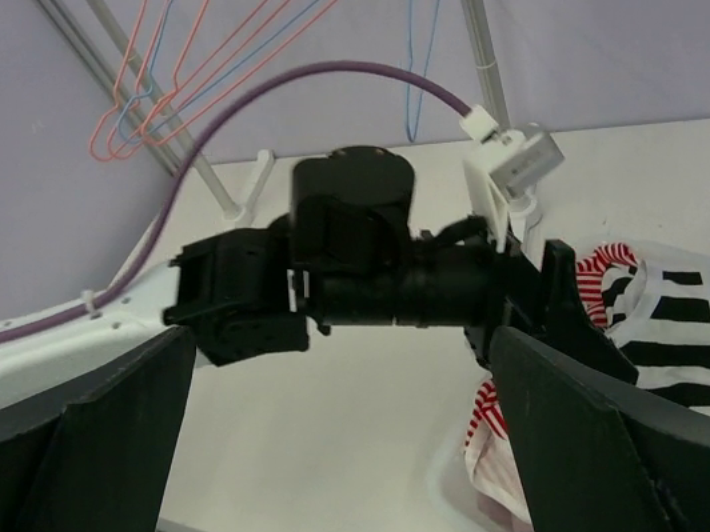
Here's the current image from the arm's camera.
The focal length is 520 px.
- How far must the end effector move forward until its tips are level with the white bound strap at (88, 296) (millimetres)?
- 129 mm
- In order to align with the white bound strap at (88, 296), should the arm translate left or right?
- left
